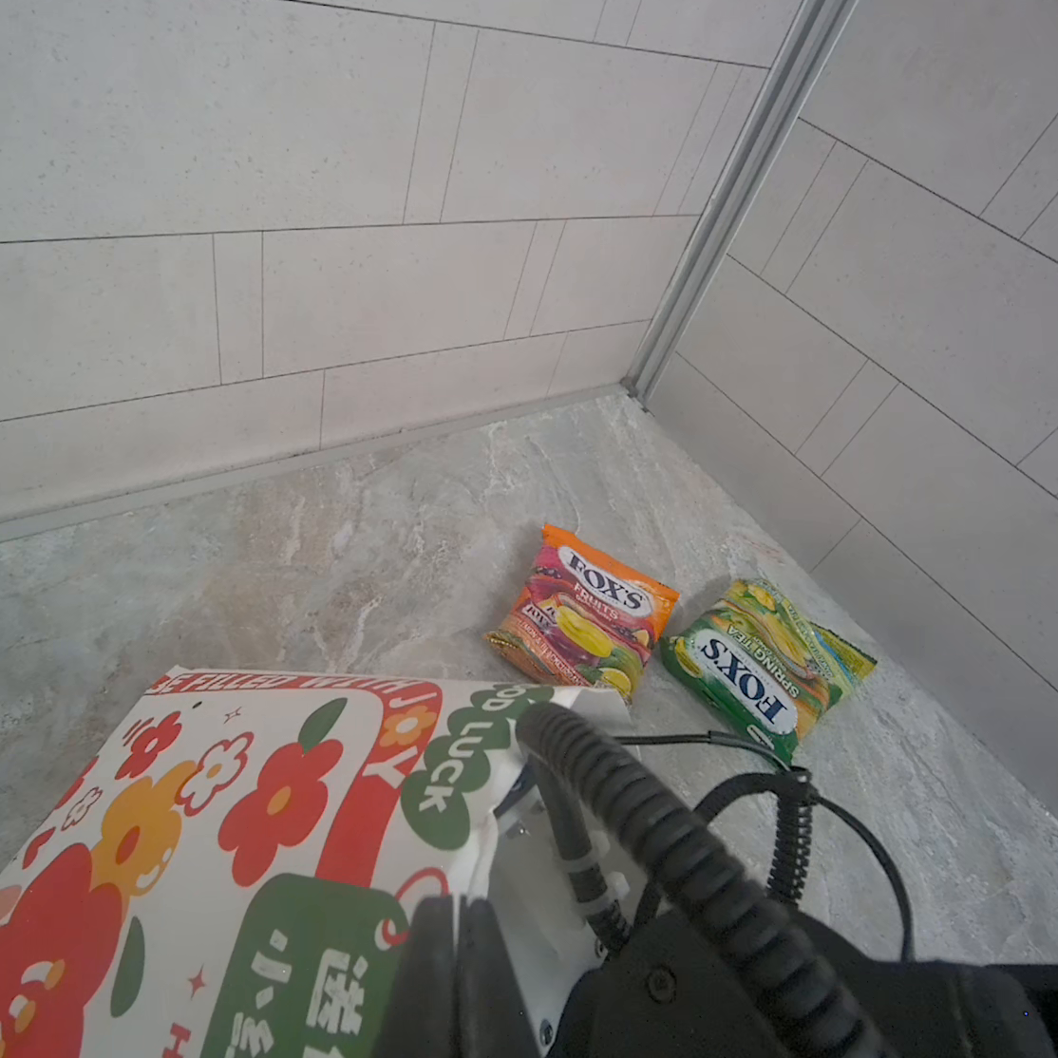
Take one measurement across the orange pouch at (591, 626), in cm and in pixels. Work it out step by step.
Real span: about 12.4 cm
Opposite edges: (522, 590), (650, 657)
Span in the image = sqrt((650 - 522)^2 + (657 - 590)^2) = 144 px
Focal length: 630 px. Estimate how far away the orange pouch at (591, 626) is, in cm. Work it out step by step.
Depth = focal length * real span / span in the image = 630 * 12.4 / 144 = 54.2 cm
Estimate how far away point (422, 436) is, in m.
0.680
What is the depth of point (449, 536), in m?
0.599
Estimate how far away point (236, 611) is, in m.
0.498
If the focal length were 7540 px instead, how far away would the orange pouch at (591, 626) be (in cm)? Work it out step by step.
Depth = focal length * real span / span in the image = 7540 * 12.4 / 144 = 649.3 cm
